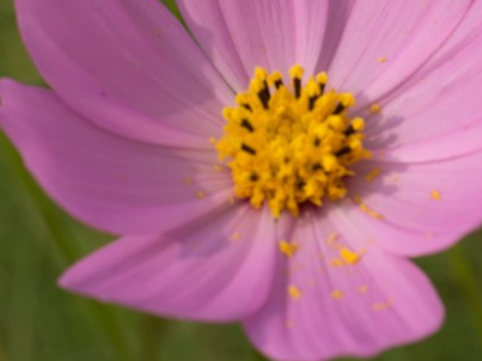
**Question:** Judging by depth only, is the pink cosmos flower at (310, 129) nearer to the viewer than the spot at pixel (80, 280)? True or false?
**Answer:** false

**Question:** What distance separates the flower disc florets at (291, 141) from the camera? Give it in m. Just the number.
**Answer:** 0.212

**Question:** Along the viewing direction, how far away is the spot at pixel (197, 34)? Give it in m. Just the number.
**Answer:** 0.205

